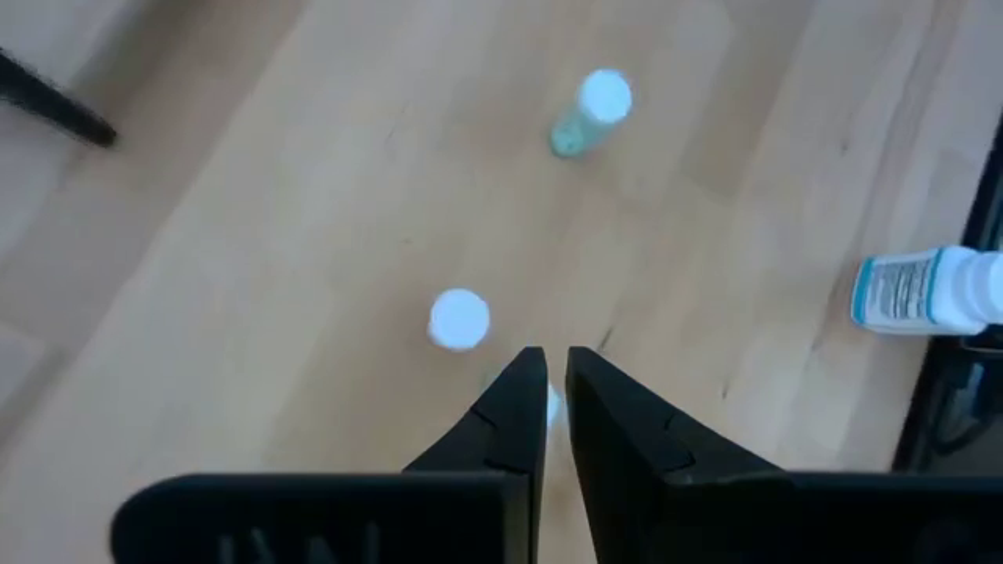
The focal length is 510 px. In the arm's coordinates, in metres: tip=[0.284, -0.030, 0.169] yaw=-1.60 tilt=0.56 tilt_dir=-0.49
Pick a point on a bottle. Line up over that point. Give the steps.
Bottle: at (928, 292)
Where the gripper would land: (439, 366)
Gap right in the picture ≈ 0.281 m
Gap up in the picture ≈ 0.043 m
Picture right, in the arm's axes = (cos(yaw), sin(yaw)) = (cos(-1.60), sin(-1.60)) = (-0.029, -1.000)
Picture up, in the arm's axes = (-sin(yaw), cos(yaw)) = (1.000, -0.029)
Move = gap right × picture right + gap up × picture up = 0.281 × (-0.029, -1.000) + 0.043 × (1.000, -0.029) = (0.035, -0.282) m
Target = tip + move = (0.284, -0.030) + (0.035, -0.282) = (0.319, -0.312) m
Distance to move = √(0.035² + (-0.282)²) = 0.284 m
Lined up already (within 0.02 m)? 0.284 ≥ 0.02, so no
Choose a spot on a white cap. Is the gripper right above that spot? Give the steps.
White cap: at (461, 315)
Where the gripper would land: (439, 366)
Gap right in the picture ≈ 0.000 m
Gap up in the picture ≈ 0.023 m
Picture right, in the arm's axes = (cos(yaw), sin(yaw)) = (cos(-1.60), sin(-1.60)) = (-0.029, -1.000)
Picture up, in the arm's axes = (-sin(yaw), cos(yaw)) = (1.000, -0.029)
Move = gap right × picture right + gap up × picture up = 0.000 × (-0.029, -1.000) + 0.023 × (1.000, -0.029) = (0.023, -0.001) m
Target = tip + move = (0.284, -0.030) + (0.023, -0.001) = (0.307, -0.031) m
Distance to move = √(0.023² + (-0.001)²) = 0.023 m
Lined up (within 0.02 m)? 0.023 ≥ 0.02, so no
